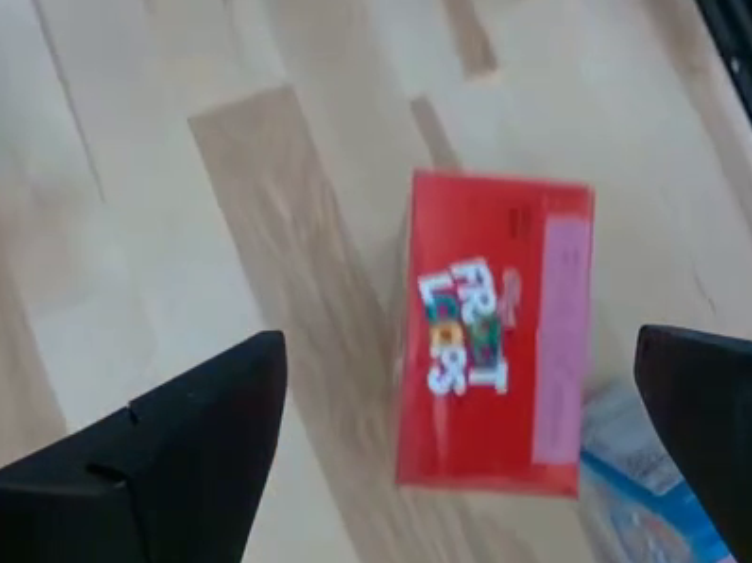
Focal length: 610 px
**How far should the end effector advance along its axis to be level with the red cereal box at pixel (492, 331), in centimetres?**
2.7 centimetres.

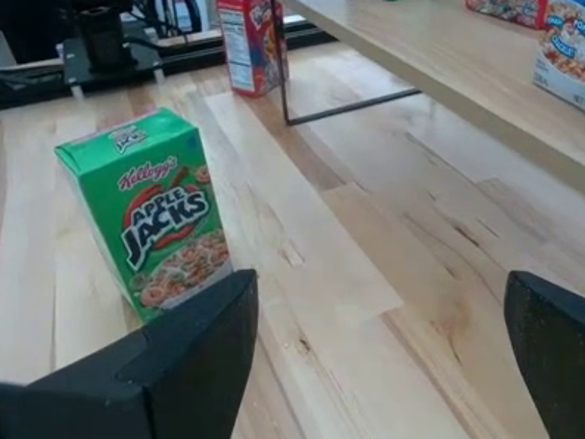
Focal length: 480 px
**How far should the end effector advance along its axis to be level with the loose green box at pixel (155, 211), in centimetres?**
17.2 centimetres.

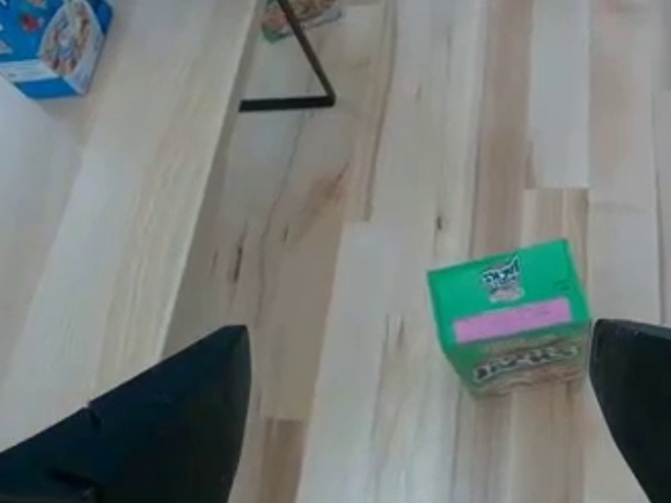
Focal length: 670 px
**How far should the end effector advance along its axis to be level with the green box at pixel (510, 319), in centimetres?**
18.5 centimetres.

